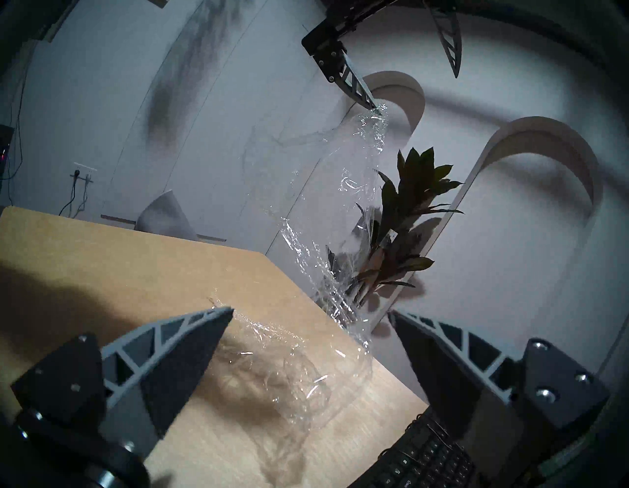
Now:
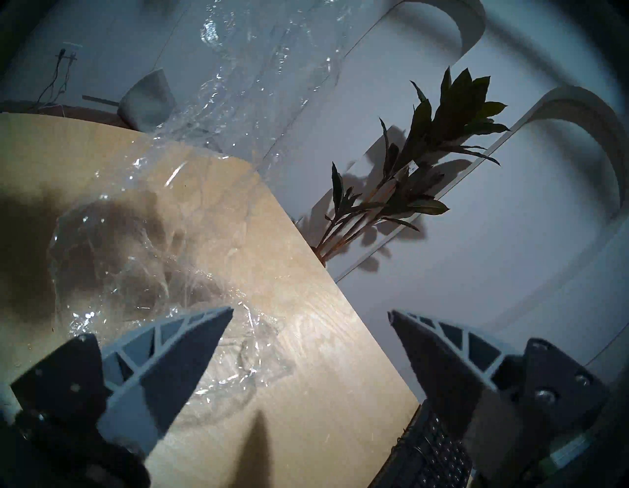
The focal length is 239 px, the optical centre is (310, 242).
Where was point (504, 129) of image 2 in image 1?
[459, 184]
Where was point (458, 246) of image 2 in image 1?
[456, 293]
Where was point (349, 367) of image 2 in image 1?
[359, 376]
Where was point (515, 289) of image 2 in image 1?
[521, 316]
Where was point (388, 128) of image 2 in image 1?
[366, 209]
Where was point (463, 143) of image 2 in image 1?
[429, 204]
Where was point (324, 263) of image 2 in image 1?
hidden
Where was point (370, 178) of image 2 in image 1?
[361, 252]
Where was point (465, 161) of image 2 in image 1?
[435, 218]
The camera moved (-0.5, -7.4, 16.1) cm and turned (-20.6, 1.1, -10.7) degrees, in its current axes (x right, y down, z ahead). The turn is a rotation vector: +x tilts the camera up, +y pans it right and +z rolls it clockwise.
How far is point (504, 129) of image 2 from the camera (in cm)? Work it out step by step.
Match in image 1: (459, 184)
Lens distortion: too large to triangulate
Depth by eye ≈ 91.2 cm
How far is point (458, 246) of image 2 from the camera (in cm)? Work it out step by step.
Match in image 1: (456, 293)
Lens distortion: too large to triangulate
Depth by eye ≈ 141.0 cm
